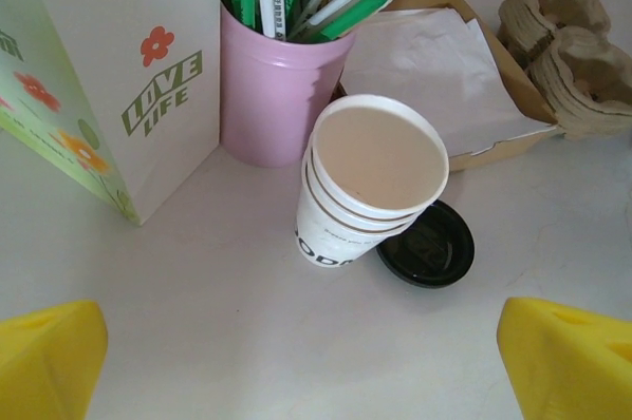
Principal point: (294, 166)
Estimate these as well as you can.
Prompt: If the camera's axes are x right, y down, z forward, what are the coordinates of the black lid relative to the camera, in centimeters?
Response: (12.4, 8.1, 37.6)

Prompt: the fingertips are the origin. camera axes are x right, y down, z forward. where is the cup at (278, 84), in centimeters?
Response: (-1.3, -9.5, 21.3)

